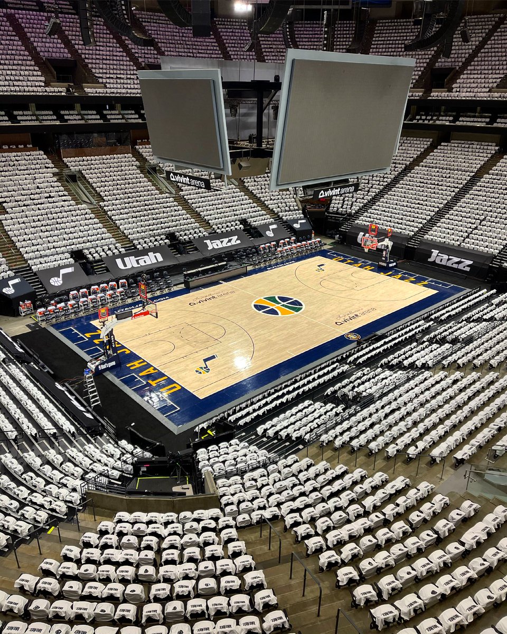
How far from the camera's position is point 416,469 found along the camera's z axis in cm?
1261

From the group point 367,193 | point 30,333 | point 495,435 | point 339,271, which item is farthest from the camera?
point 367,193

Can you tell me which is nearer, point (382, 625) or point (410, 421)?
point (382, 625)

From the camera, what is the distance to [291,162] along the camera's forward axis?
11.4 m

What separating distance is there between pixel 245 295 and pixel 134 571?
19.9 m

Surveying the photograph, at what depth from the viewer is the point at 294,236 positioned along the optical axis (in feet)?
120

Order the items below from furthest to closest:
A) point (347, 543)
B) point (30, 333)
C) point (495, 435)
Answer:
point (30, 333) → point (495, 435) → point (347, 543)

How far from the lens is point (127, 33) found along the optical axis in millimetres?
18047

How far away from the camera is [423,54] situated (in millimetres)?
44750

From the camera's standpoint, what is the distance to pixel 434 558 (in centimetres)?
890

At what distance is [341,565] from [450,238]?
2778 centimetres

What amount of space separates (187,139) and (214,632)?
36.9 feet

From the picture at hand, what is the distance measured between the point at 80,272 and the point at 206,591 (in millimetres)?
22394

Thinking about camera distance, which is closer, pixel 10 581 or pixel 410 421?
pixel 10 581

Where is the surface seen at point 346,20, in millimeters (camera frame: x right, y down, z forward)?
(9382, -29794, 48938)

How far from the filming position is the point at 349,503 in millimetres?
11383

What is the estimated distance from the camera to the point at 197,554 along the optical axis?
364 inches

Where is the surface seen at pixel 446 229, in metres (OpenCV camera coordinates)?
(13.34, -6.09, 33.69)

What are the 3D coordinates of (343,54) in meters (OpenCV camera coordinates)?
(1.98, -5.80, 10.74)

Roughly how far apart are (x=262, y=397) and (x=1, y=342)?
11447mm

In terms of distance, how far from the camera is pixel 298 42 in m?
48.4

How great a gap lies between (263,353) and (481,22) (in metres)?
39.8

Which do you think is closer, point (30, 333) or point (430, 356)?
point (430, 356)
